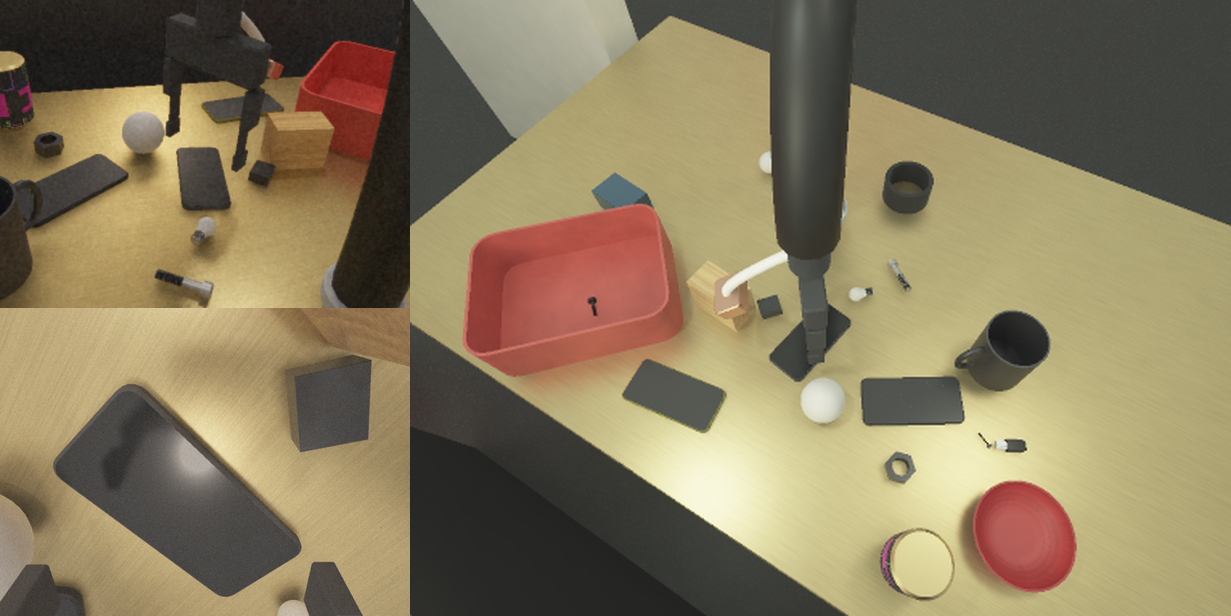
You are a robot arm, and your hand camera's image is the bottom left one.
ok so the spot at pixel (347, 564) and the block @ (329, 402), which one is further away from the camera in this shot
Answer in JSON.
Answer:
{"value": "spot at pixel (347, 564)"}
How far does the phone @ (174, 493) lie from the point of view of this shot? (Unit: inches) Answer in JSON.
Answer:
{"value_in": 6.2}
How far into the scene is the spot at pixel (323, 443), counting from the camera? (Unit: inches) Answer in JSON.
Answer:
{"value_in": 5.2}
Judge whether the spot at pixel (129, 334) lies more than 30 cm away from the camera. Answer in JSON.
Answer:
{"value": false}
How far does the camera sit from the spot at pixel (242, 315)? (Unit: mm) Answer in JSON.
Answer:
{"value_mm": 125}
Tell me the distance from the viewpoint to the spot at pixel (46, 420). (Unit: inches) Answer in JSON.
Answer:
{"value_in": 5.8}
